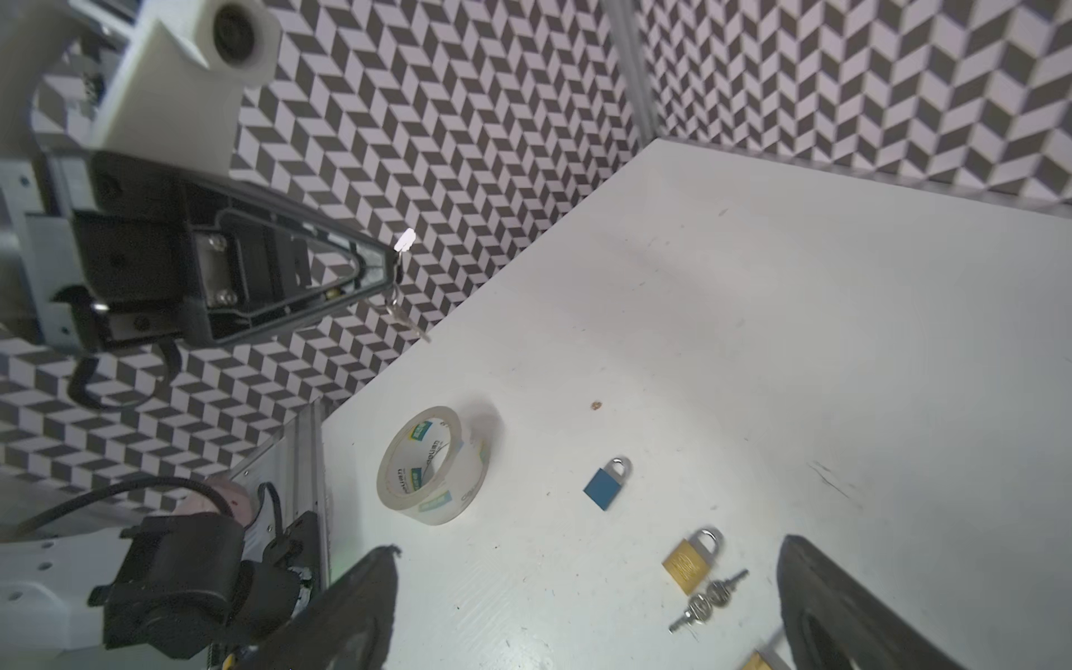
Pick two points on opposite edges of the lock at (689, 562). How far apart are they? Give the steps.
Actual size ~ 4.5 cm
Edges: (675, 580), (717, 531)
Size in the image = sqrt((717 - 675)**2 + (580 - 531)**2) = 65 px
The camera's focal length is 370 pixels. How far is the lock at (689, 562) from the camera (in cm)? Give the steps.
Distance from the camera = focal length * actual size / size in the image = 370 * 4.5 / 65 = 25.6 cm
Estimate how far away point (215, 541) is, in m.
0.321
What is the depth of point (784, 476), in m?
0.274
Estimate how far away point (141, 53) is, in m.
0.141
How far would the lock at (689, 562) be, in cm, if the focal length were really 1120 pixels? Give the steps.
Distance from the camera = focal length * actual size / size in the image = 1120 * 4.5 / 65 = 77.5 cm
